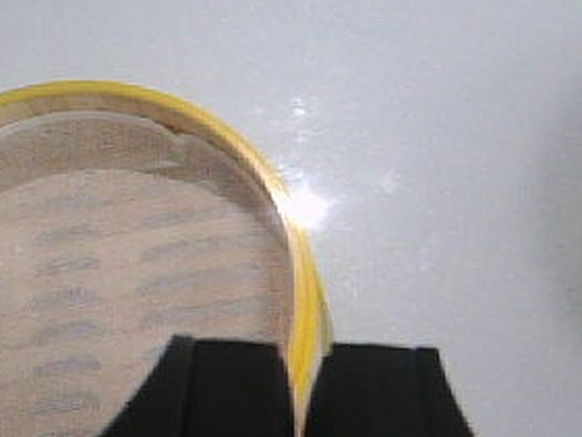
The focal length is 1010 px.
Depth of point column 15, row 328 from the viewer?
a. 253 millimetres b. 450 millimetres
b
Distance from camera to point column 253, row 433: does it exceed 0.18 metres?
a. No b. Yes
a
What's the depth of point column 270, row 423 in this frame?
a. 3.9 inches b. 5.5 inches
a
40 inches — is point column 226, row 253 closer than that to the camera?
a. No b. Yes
b
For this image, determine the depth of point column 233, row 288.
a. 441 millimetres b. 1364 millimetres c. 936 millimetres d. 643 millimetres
a
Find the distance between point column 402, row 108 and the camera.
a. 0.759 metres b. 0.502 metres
b
